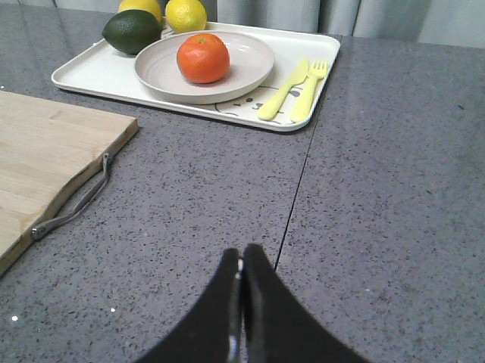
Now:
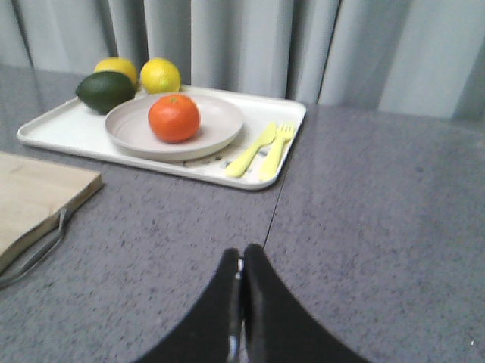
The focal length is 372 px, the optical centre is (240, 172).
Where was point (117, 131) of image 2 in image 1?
[147, 74]
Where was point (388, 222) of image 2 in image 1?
[424, 163]
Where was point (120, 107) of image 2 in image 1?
[147, 49]
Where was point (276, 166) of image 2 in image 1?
[309, 107]
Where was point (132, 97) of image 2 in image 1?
[159, 37]
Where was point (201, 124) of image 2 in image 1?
[231, 64]
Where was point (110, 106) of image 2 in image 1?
[137, 47]
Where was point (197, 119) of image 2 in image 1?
[226, 60]
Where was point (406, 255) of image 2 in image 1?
[441, 196]
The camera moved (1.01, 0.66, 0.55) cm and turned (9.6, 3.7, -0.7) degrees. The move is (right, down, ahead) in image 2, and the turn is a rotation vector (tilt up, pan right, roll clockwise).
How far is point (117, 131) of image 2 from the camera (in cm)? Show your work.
In image 1: (147, 74)
Lens distortion: small
With the camera's turn undone = (147, 74) rotated by (-9.6, -3.7, 0.7) degrees = (125, 136)
Parallax in x = 125 - 117 = 8 px, too small to triangulate
Estimated depth: about 53.5 cm
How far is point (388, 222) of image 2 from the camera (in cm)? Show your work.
In image 1: (424, 163)
Lens distortion: small
With the camera's turn undone = (424, 163) rotated by (-9.6, -3.7, 0.7) degrees = (396, 227)
Parallax in x = 396 - 388 = 8 px, too small to triangulate
Estimated depth: about 40.2 cm
